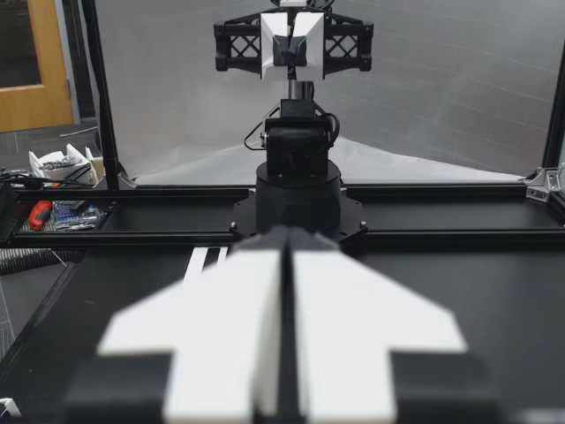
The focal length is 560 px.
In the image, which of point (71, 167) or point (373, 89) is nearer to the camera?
point (373, 89)

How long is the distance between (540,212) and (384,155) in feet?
0.993

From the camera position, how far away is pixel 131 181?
0.987 metres

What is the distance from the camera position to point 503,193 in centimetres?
97.5

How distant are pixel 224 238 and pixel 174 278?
0.359 feet

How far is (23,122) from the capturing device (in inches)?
109.72

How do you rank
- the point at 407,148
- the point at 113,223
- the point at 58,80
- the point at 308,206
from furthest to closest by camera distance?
the point at 58,80
the point at 407,148
the point at 113,223
the point at 308,206

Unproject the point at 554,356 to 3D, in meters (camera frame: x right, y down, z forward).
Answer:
(0.300, 0.149, 0.613)

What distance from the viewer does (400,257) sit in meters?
0.803

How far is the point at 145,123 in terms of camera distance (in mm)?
996

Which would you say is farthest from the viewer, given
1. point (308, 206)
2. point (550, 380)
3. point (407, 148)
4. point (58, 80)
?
point (58, 80)

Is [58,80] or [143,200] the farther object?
[58,80]

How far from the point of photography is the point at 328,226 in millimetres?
754

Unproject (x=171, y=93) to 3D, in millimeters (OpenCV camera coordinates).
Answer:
(-190, -224, 991)

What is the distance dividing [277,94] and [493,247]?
473 mm

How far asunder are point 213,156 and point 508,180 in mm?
545

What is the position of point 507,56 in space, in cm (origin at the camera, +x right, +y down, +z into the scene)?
(38.0, -27.3, 93.8)

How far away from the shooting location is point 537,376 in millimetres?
588

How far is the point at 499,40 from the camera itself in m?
0.930

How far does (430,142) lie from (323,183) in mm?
412

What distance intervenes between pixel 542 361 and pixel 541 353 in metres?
0.014

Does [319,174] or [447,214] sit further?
[447,214]

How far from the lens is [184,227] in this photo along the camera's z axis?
88.9 cm
